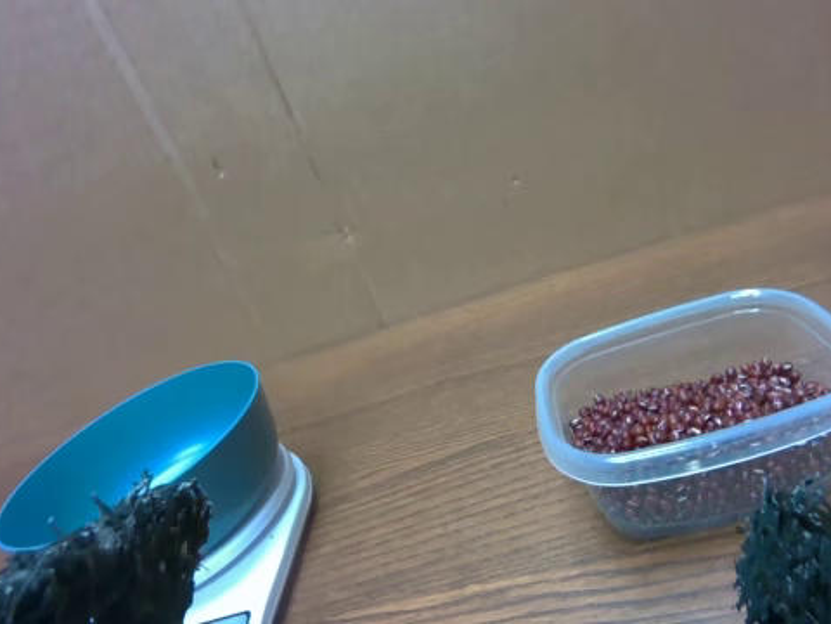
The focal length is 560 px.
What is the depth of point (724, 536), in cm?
28.3
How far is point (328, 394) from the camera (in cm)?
55.9
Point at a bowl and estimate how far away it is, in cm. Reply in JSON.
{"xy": [684, 486], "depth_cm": 25.9}
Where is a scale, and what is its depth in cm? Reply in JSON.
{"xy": [241, 574], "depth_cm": 34.1}
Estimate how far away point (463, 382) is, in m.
0.49
